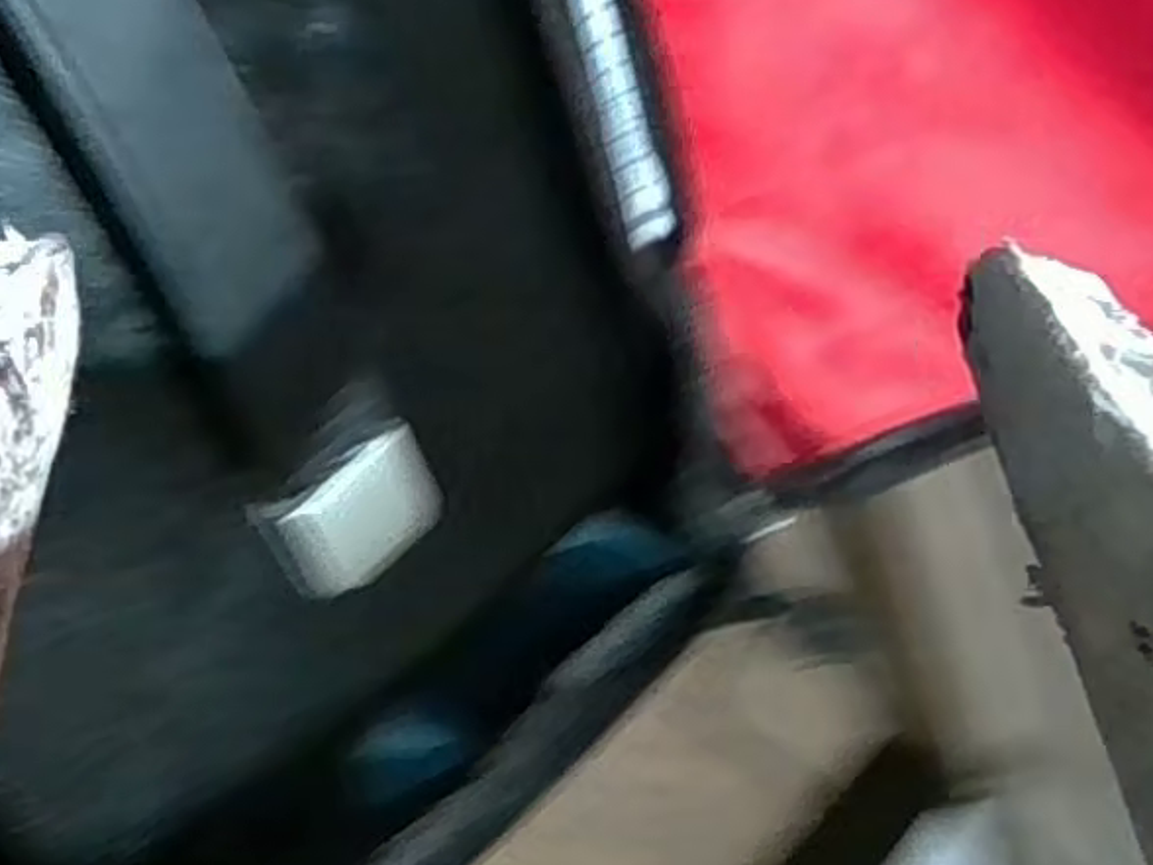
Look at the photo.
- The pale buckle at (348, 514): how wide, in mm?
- 34 millimetres or so.
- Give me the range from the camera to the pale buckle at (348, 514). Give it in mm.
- I'd estimate 246 millimetres.
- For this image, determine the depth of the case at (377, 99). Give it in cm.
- Approximately 23.5 centimetres.
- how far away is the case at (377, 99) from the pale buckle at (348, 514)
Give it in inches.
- Just about 3.1 inches.
